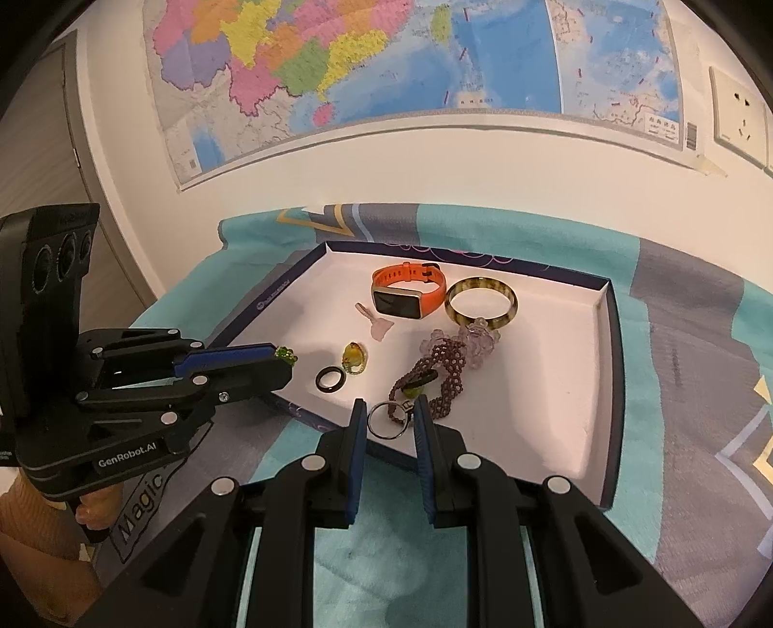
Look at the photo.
Along the camera axes (x right, y down, z forward), how far is the orange watch from the camera in each direction? Give signed values in centimetres.
(0.4, -2.6, 24.2)
I need the 3D location of the green charm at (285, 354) in the camera's coordinate frame (x right, y down, z forward). What is it in centimetres?
(-5.6, 1.1, 15.8)
quick one: x, y, z of the map from the camera in centimetres? axes x right, y down, z forward.
(-27.1, -37.1, 34.2)
